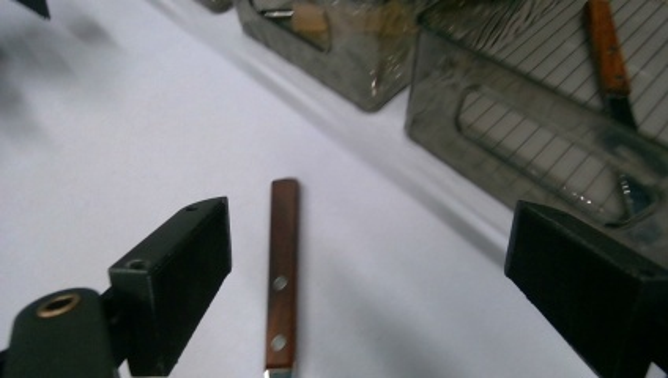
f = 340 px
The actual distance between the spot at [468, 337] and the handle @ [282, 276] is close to 8.8 centimeters.
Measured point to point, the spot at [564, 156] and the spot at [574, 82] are 6.5 centimeters apart.
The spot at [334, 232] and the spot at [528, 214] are 10.9 centimeters apart.
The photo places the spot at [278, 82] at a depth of 24.8 centimeters.
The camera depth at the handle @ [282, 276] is 16.3 centimeters.
